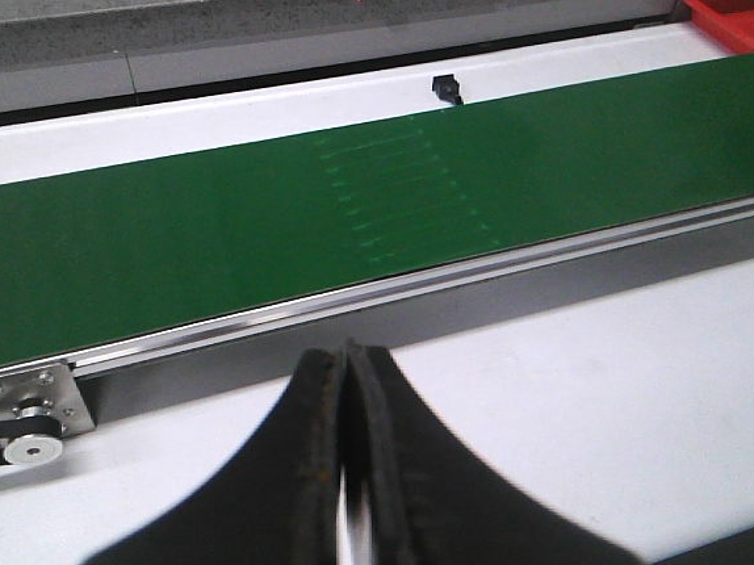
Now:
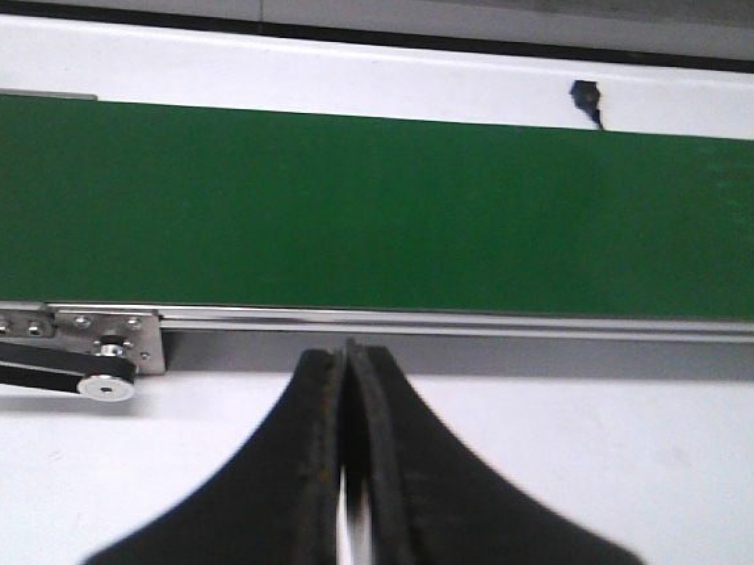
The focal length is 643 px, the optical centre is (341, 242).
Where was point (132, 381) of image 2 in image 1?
[59, 437]
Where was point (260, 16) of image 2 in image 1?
[134, 88]
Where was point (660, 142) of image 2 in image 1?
[509, 104]
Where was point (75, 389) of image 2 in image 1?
[2, 460]
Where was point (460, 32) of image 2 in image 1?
[322, 60]
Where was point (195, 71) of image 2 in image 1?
[80, 150]
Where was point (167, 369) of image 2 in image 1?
[96, 424]
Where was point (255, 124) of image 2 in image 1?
[135, 174]
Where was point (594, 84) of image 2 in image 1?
[451, 76]
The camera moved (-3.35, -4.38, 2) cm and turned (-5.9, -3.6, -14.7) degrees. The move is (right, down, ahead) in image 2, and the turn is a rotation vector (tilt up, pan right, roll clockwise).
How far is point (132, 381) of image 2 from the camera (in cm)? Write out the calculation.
In image 1: (59, 437)
Lens distortion: small
With the camera's turn undone = (59, 437) rotated by (5.9, 3.6, 14.7) degrees = (81, 295)
Shift in y = 295 - 381 = -86 px
Pixels from centre = 295 - 242 = 53 px
Depth = (focal length × move down - pixels from centre × move ahead) / shift = (643 × (-4.38) - 53 × 2) / (-86) = (-2816.34 - 106) / (-86) = -2922.34 / (-86) = 34.0 cm
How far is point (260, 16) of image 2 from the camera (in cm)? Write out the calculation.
In image 1: (134, 88)
Lens distortion: small
With the camera's turn undone = (134, 88) rotated by (5.9, 3.6, 14.7) degrees = (226, -24)
Shift in y = -24 - 16 = -40 px
Pixels from centre = -24 - 242 = -266 px
Depth = (focal length × move down - pixels from centre × move ahead) / shift = (643 × (-4.38) - (-266) × 2) / (-40) = (-2816.34 - (-532)) / (-40) = -2284.34 / (-40) = 57.1 cm
